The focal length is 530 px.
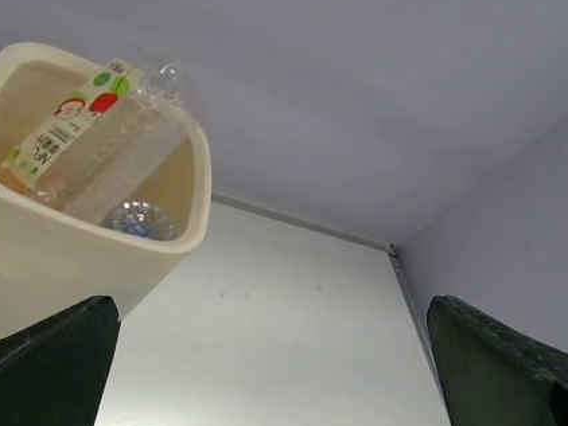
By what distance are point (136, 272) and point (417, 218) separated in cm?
82.8

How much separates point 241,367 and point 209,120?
0.38m

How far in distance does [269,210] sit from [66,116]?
59.5 cm

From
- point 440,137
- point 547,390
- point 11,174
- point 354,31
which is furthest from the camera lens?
point 440,137

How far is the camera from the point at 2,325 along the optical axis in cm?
48.9

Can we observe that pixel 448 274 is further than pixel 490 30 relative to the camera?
Yes

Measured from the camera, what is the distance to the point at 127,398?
604mm

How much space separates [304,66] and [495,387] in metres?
0.73

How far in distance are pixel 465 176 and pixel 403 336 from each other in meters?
0.35

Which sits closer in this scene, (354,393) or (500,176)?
(354,393)

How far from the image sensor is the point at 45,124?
17.72 inches

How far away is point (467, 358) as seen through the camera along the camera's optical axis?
11.7 centimetres

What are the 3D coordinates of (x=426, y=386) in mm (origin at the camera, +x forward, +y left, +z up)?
(955, -264, -323)

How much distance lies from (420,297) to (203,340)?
0.60m

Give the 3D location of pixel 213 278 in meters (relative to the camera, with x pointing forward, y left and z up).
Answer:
(0.805, 0.108, -0.102)

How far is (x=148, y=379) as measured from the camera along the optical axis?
2.082ft

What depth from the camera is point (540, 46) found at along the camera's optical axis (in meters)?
0.84

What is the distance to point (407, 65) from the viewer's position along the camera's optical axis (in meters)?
0.82

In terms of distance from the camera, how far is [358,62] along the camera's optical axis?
80.5cm

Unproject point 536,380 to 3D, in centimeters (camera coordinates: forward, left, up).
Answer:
(8.3, -4.1, -2.7)

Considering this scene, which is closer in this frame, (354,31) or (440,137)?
(354,31)

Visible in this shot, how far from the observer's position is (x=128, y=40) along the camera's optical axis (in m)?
0.71

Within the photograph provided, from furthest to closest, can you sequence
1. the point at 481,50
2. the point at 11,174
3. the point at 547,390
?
the point at 481,50 → the point at 11,174 → the point at 547,390
